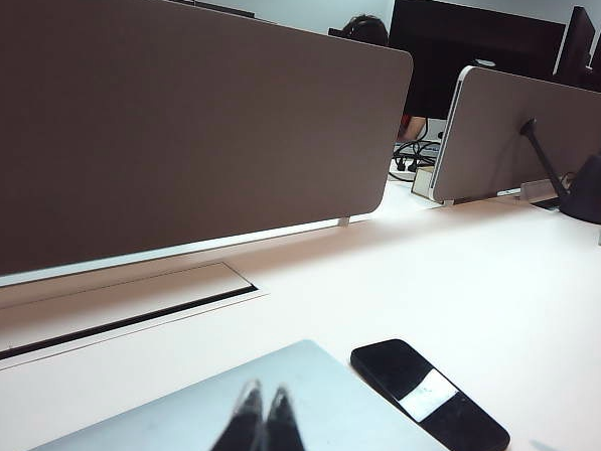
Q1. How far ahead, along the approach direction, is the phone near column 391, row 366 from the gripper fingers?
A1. about 29.4 cm

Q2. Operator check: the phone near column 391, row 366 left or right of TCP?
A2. right

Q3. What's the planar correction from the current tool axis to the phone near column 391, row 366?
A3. right: 9.2 cm; down: 29.8 cm

